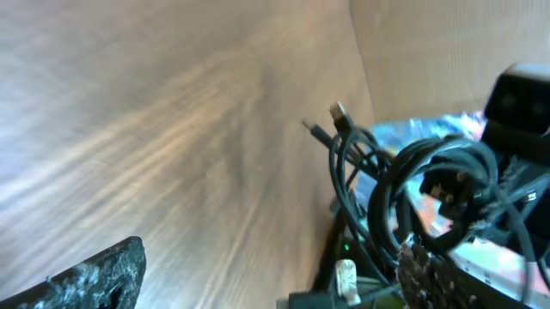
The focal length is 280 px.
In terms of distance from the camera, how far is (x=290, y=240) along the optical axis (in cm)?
39.8

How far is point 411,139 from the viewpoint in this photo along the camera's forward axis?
95.3cm

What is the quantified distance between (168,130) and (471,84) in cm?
84.7

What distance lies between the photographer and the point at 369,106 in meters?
0.875

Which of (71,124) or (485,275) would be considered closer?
(71,124)

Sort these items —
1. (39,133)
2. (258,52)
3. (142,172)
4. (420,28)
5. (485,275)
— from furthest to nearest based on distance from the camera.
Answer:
(420,28)
(485,275)
(258,52)
(142,172)
(39,133)

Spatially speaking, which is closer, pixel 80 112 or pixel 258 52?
pixel 80 112

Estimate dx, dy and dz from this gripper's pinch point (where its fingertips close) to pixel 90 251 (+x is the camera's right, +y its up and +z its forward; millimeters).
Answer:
(-120, -30, 85)

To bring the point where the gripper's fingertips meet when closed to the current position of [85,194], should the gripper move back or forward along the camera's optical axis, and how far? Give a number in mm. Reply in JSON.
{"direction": "forward", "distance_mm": 85}

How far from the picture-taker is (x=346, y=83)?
68.4cm

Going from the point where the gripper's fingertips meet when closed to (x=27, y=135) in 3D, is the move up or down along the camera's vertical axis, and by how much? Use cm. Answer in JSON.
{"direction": "up", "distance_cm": 4.5}

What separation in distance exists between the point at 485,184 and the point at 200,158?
22.8 cm

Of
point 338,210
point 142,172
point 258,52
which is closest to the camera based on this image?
point 142,172

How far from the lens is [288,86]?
1.396ft

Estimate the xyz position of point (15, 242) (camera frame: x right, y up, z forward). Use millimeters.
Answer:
(-141, -47, 150)

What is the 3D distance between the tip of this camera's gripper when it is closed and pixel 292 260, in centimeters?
32.4

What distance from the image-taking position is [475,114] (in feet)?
2.668

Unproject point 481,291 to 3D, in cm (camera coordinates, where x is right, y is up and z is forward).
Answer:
(4.6, -3.1, 6.2)

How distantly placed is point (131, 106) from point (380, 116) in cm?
85.3

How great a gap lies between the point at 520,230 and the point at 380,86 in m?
0.727

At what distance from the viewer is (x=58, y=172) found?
6.63 inches

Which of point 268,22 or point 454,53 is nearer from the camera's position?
point 268,22

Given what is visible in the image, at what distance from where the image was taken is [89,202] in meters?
0.182

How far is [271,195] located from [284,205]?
0.038 m

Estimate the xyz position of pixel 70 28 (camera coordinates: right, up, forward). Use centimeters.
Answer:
(-13.4, 8.2, 18.0)

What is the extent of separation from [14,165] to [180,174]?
0.367 ft

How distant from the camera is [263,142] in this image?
35.8cm
